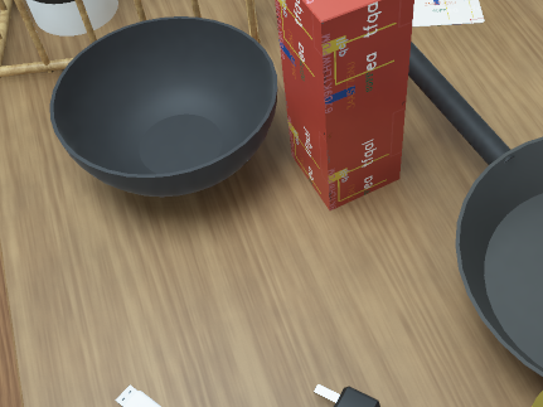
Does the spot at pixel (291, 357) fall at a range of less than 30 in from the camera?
Yes
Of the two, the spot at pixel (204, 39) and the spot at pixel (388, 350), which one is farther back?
From the camera's viewpoint, the farther of the spot at pixel (204, 39) and the spot at pixel (388, 350) is the spot at pixel (204, 39).
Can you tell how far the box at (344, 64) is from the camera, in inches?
The box at (344, 64) lies at roughly 18.9 in from the camera.
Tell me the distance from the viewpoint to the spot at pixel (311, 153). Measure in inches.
The distance from the camera to the spot at pixel (311, 153) is 22.8 in.
